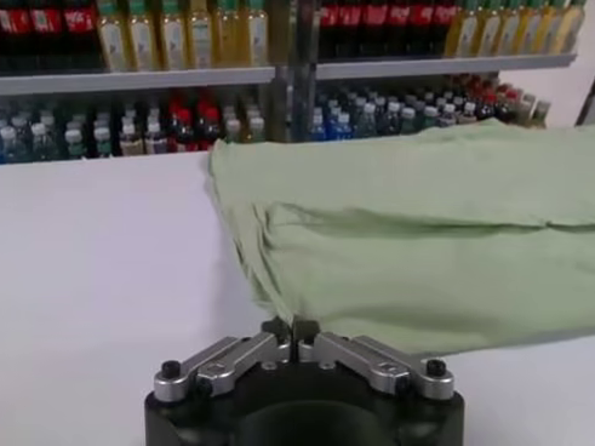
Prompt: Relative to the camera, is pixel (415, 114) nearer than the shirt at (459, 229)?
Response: No

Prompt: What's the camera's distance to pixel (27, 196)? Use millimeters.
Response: 332mm

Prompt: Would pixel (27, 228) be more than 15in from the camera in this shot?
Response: No

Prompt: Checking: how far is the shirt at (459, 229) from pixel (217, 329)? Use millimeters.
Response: 213mm

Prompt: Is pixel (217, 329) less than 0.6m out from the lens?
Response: Yes

